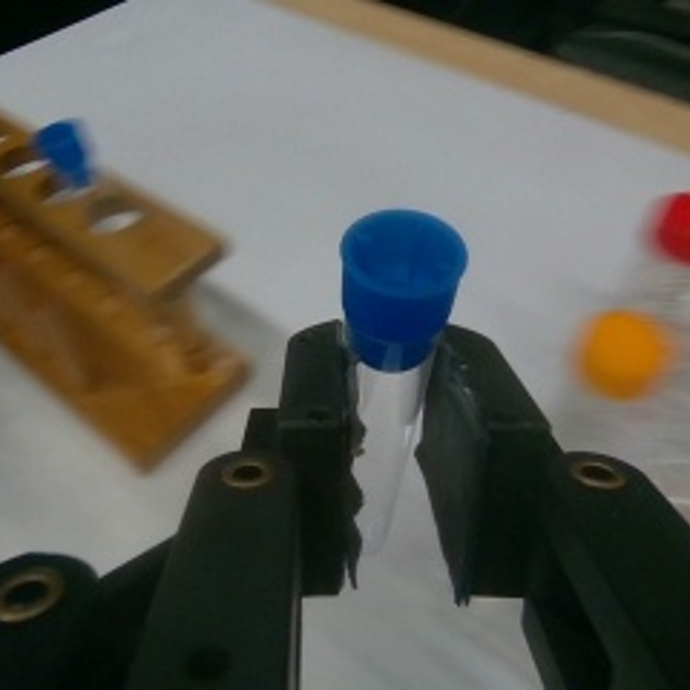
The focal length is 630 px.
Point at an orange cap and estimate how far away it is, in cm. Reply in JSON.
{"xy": [622, 357], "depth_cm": 14.4}
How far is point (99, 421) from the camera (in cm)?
26.3
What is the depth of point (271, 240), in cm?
35.5
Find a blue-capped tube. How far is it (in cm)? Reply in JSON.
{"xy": [403, 248], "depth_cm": 7.0}
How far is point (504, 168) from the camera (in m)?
0.39
